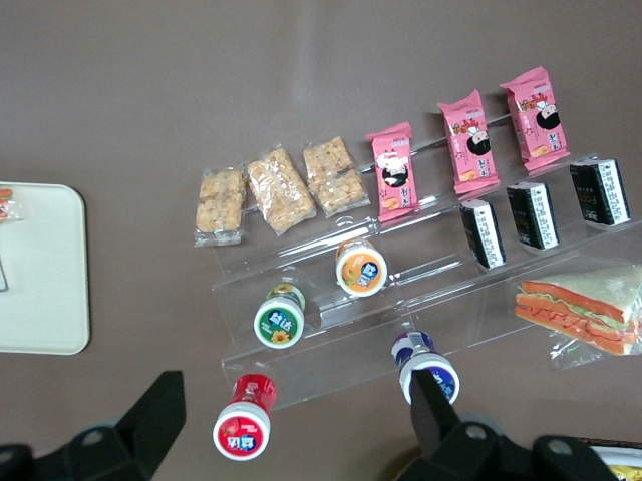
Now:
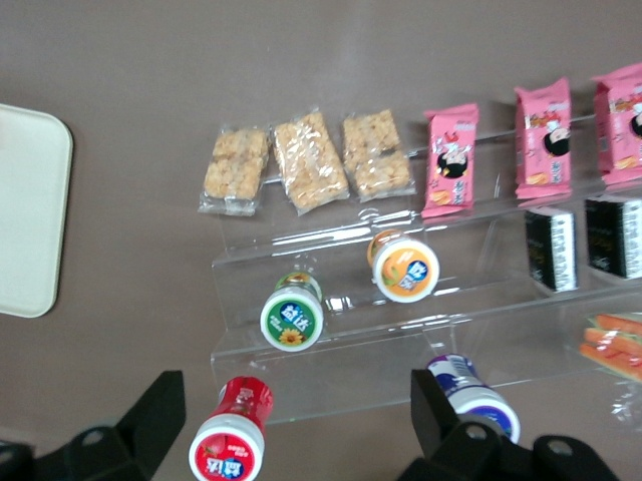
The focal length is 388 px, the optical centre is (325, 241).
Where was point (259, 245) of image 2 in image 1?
[250, 265]
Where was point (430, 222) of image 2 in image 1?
[387, 225]
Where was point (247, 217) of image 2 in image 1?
[236, 245]
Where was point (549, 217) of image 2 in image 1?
[473, 210]
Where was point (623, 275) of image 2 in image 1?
[541, 246]
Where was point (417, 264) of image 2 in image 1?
[368, 264]
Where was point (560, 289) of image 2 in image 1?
[491, 265]
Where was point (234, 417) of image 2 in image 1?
[243, 404]
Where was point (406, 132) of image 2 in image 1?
[358, 151]
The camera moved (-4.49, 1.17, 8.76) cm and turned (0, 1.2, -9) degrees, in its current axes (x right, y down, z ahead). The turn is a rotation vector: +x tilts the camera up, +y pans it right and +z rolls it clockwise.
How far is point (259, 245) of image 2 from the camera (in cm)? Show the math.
Same point in image 1: (250, 265)
Lens distortion: small
With the camera's turn undone = (250, 265) rotated by (0, -1.2, 9) degrees = (239, 252)
Parallax in x = 239 - 259 = -20 px
Pixels from centre = 239 - 325 = -86 px
Depth = (focal length · move right - pixels from centre · move ahead) / parallax = (388 · (-4.49) - (-86) · 8.76) / (-20) = (-1742.12 - (-753.36)) / (-20) = -988.76 / (-20) = 49.4 cm
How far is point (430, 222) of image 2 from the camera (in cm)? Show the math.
Same point in image 1: (387, 225)
Lens distortion: small
With the camera's turn undone = (387, 225) rotated by (0, -1.2, 9) degrees = (380, 234)
Parallax in x = 380 - 430 = -50 px
Pixels from centre = 380 - 325 = 55 px
Depth = (focal length · move right - pixels from centre · move ahead) / parallax = (388 · (-4.49) - 55 · 8.76) / (-50) = (-1742.12 - 481.8) / (-50) = -2223.92 / (-50) = 44.5 cm
